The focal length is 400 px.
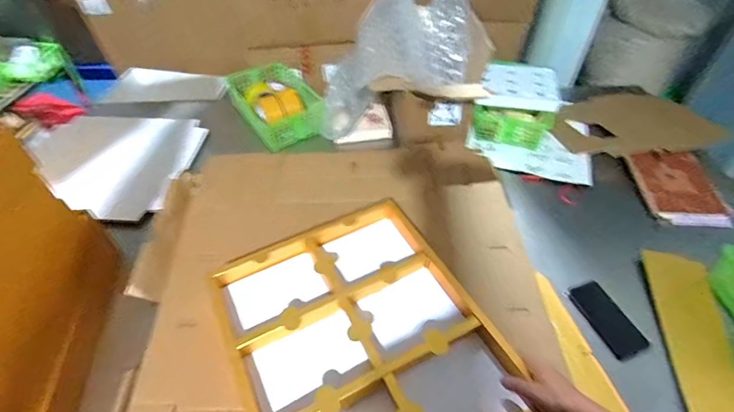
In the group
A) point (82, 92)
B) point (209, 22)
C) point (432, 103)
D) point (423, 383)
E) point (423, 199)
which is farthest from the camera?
point (82, 92)

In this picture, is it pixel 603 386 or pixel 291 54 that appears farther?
pixel 291 54

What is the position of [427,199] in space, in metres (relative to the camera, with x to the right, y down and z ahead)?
(0.137, -0.014, 0.901)

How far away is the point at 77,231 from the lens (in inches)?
30.06

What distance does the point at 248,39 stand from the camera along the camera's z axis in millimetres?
1276

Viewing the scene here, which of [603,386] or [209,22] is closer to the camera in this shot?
[603,386]

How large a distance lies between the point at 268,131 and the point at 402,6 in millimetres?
512

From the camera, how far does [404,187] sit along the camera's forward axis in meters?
0.921

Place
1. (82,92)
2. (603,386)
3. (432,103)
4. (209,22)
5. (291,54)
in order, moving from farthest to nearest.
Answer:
(82,92), (209,22), (291,54), (432,103), (603,386)

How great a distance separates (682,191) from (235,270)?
1069 millimetres

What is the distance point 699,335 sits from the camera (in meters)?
0.925

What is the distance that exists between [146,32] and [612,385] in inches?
73.76

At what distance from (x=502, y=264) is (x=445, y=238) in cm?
12.6

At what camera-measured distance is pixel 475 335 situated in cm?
64.2

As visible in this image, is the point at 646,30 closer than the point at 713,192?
No

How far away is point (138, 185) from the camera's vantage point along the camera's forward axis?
1.220 metres

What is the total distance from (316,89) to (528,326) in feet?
3.321

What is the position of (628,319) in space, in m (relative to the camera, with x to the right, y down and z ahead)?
(0.527, 0.228, 0.798)

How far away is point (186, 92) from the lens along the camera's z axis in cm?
155.7

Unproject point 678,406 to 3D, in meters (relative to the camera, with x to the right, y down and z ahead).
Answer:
(0.544, 0.351, 0.693)

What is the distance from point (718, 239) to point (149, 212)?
1377mm

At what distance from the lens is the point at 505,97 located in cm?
114.2

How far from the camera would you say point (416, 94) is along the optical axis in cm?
98.8
